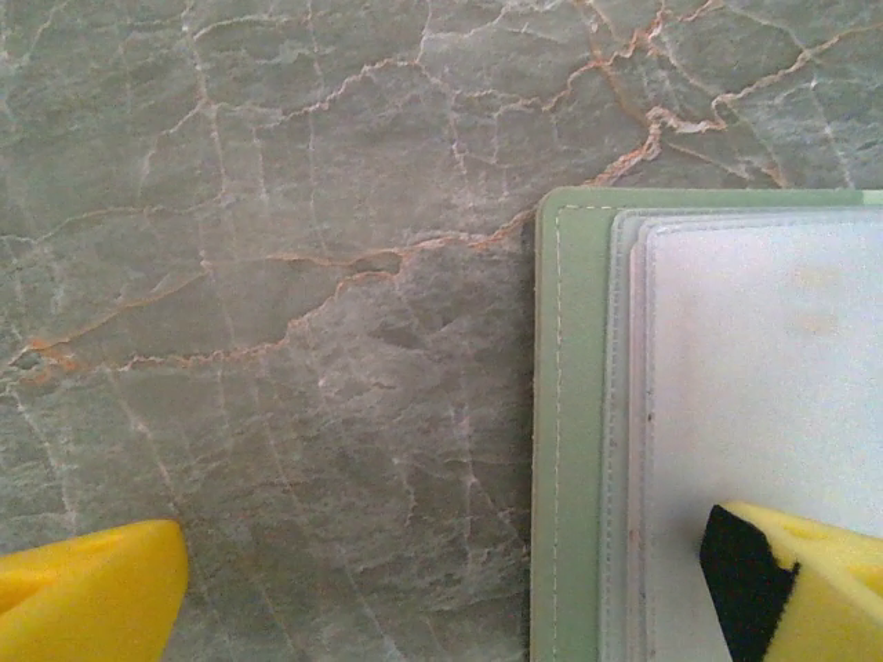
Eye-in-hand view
In this image, how far are the gripper's fingertips from the green wallet @ (571, 607) (centimetres)?

3.3

